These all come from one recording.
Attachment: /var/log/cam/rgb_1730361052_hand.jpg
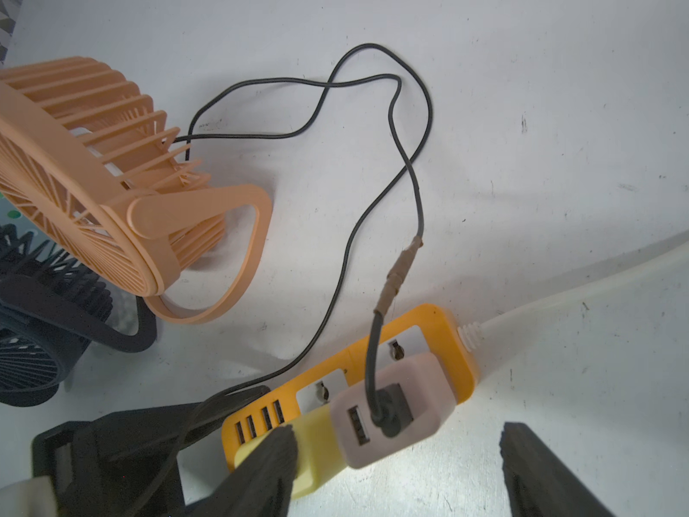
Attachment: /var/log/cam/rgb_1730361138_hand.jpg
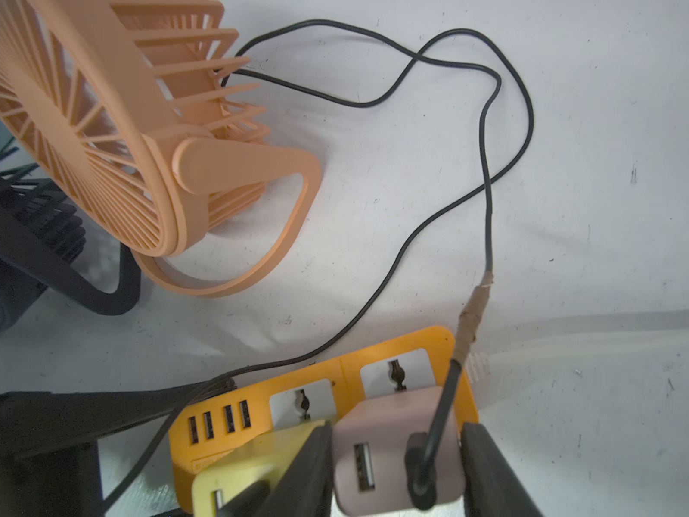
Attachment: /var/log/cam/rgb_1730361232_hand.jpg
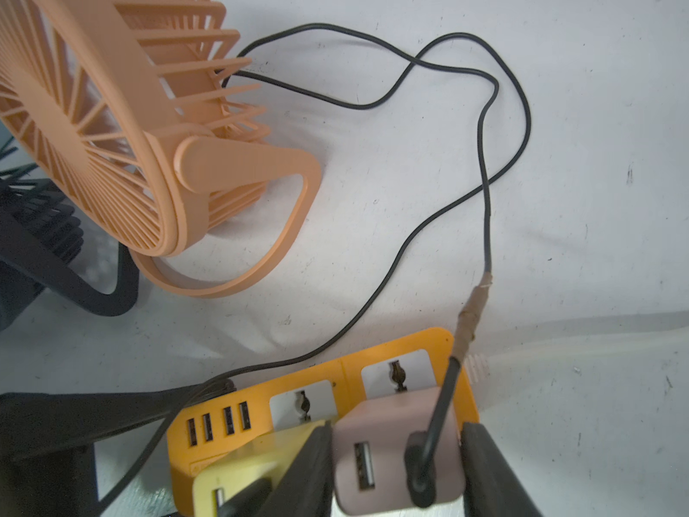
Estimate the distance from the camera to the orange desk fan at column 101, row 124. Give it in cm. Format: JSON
{"estimate_cm": 13.0}
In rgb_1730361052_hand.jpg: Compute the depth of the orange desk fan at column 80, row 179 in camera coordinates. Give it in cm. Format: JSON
{"estimate_cm": 15.0}
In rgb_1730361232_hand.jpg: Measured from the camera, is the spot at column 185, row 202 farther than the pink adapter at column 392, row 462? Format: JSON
{"estimate": true}
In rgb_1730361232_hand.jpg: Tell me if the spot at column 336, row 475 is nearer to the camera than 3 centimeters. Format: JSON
{"estimate": false}
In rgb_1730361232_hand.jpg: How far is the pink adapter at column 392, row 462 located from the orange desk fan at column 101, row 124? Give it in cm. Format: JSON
{"estimate_cm": 16.0}
